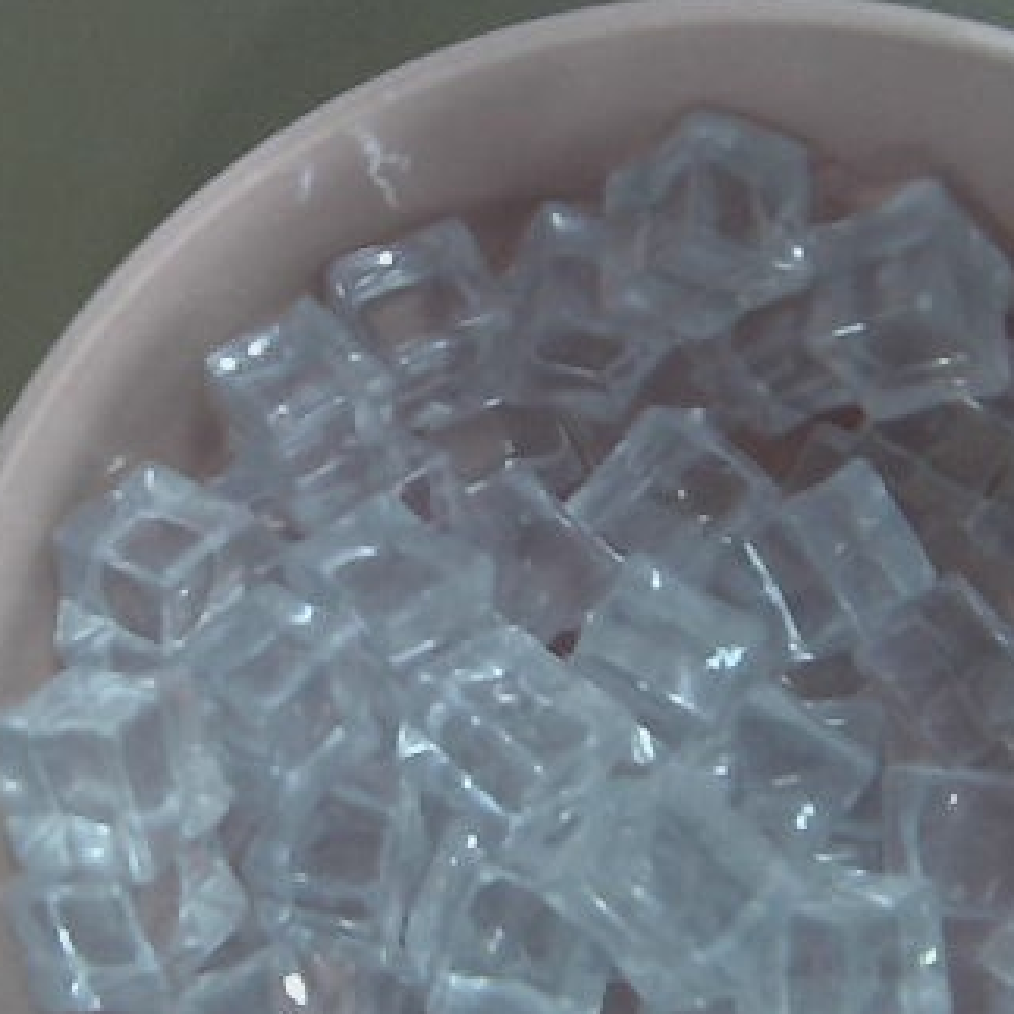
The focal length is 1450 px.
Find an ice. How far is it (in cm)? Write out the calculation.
Pixel: (105, 764)
Endpoints: (65, 674), (144, 879)
Span in the image = sqrt((144 - 65)^2 + (879 - 674)^2) = 220 px
Physical span: about 3.0 cm
Depth = focal length * physical span / span in the image = 1450 * 3.0 / 220 = 19.8 cm
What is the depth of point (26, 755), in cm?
18.9
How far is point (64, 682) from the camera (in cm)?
19.8
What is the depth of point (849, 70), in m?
0.18
